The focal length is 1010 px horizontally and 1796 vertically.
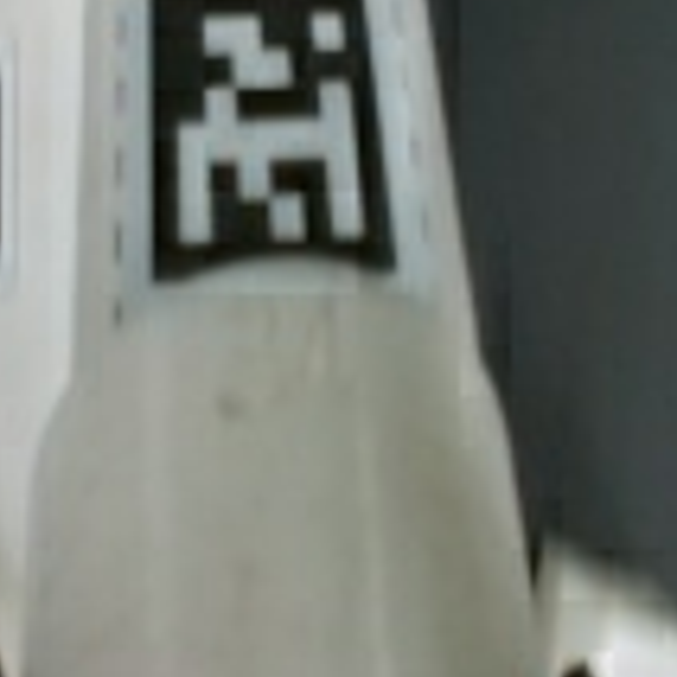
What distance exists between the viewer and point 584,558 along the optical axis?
197 mm

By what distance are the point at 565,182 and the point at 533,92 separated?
1.1 cm

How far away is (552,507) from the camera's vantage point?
0.197m

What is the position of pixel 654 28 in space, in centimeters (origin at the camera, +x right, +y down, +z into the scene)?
(5.8, -3.3, 19.6)

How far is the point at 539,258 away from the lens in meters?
0.194

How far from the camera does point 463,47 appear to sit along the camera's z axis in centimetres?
19.0

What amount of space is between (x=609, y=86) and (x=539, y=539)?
0.162 ft

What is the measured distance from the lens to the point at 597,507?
0.648 feet

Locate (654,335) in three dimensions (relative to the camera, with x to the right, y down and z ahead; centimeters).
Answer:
(5.8, -0.1, 19.8)

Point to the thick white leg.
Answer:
(258, 424)

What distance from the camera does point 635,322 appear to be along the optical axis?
197 millimetres

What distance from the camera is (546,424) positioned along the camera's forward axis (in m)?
0.196

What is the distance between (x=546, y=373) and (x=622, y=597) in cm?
2.6

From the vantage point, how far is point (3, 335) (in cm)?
17.7

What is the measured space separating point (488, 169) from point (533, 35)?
1.6 cm
